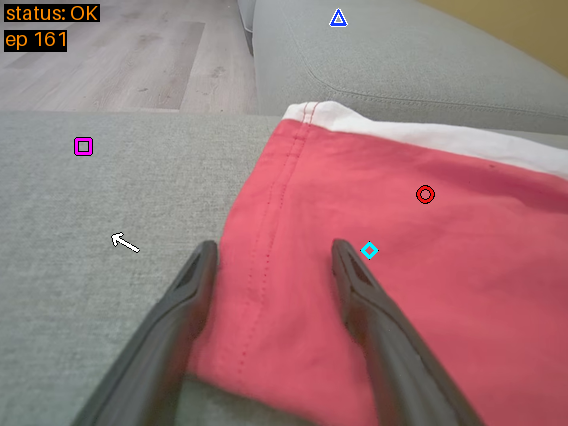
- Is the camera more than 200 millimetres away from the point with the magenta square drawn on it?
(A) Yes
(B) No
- (B) No
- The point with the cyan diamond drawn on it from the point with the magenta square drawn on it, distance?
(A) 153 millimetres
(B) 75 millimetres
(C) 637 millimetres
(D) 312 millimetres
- (A) 153 millimetres
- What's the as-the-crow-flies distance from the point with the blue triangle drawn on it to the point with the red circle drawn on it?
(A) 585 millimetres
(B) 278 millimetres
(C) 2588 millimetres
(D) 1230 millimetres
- (A) 585 millimetres
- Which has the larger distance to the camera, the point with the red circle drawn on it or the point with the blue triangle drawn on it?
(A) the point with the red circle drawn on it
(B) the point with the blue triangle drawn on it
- (B) the point with the blue triangle drawn on it
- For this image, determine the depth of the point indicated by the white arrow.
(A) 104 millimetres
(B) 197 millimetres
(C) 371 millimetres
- (A) 104 millimetres
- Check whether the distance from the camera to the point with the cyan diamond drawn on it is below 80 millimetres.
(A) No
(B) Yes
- (A) No
